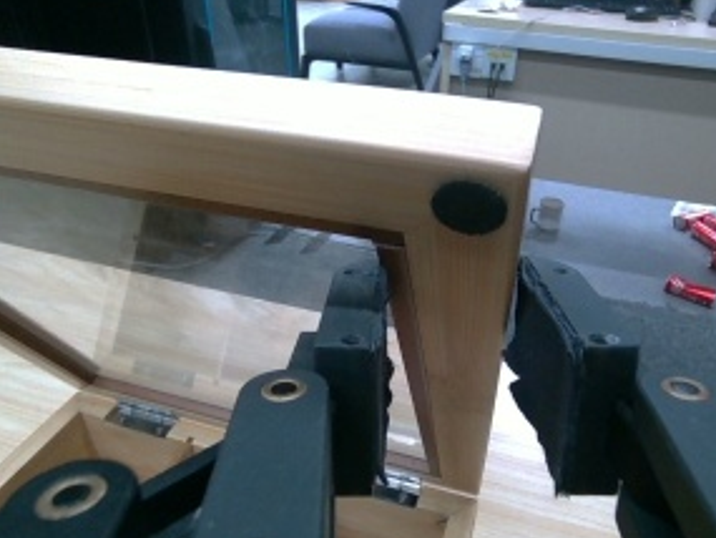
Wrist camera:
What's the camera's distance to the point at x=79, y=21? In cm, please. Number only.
130.9
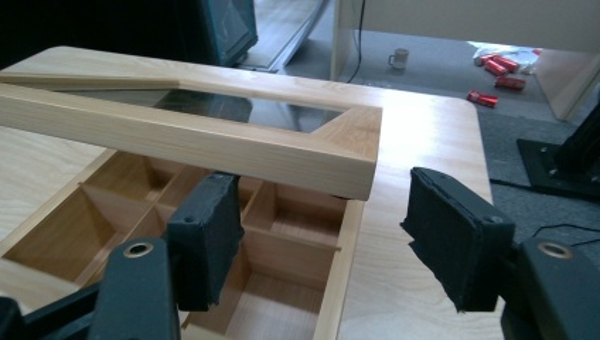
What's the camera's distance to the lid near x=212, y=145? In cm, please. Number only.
10.1
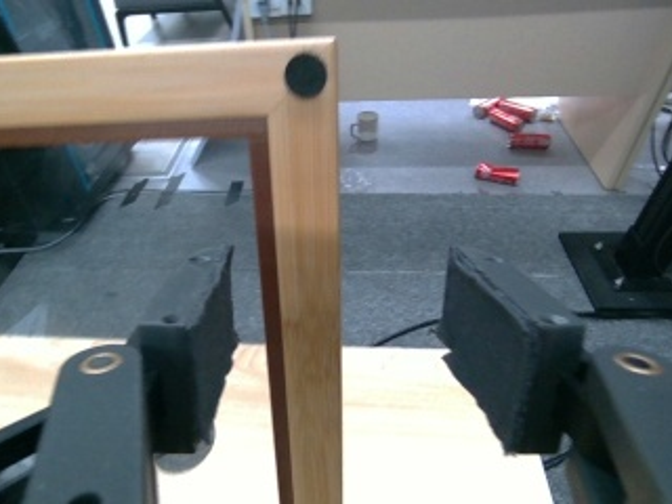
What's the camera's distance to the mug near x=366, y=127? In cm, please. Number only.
187.1
